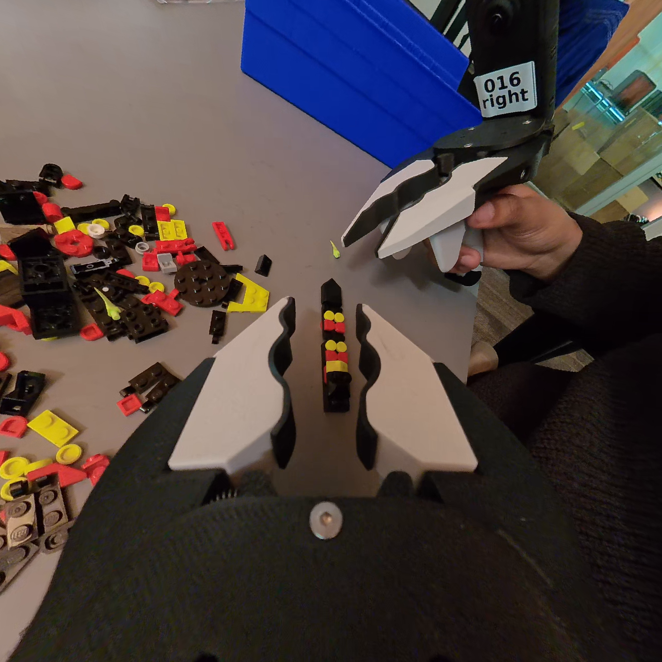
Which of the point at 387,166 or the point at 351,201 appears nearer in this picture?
the point at 351,201

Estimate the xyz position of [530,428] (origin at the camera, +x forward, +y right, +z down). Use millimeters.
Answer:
(204, 147, 72)

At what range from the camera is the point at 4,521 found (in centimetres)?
10.1

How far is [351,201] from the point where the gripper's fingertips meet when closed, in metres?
0.194

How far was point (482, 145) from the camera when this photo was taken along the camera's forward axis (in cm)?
18.8

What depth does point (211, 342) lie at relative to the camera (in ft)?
0.544

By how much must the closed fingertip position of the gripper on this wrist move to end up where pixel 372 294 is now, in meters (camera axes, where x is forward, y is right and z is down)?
(0.098, 0.037, -0.018)

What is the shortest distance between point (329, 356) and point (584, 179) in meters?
4.695

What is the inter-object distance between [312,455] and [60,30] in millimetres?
374

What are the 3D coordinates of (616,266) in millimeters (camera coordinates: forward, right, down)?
(255, 262, -59)

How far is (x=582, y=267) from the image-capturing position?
262mm

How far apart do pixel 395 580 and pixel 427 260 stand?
31.6cm

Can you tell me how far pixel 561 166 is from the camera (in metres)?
3.334

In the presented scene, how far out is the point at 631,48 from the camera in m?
3.607

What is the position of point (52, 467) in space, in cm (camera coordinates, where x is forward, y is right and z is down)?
(10.9, -10.9, 5.3)

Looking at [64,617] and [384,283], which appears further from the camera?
[384,283]

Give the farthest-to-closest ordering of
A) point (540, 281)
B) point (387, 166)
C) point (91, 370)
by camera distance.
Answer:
1. point (387, 166)
2. point (540, 281)
3. point (91, 370)

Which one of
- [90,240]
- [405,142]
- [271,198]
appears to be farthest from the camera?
[405,142]

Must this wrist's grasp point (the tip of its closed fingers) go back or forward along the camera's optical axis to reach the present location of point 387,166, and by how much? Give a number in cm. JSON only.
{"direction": "forward", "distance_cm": 21.9}

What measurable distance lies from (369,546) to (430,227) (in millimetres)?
158

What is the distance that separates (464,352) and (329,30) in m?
0.338

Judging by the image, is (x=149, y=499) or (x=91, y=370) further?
(x=91, y=370)

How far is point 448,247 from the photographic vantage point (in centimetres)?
19.1

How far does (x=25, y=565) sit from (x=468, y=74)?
2.507 meters

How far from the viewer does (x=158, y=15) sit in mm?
287

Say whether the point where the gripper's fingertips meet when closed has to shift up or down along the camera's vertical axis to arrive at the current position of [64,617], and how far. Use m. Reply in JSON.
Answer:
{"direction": "down", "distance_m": 0.058}

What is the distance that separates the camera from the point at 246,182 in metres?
0.240
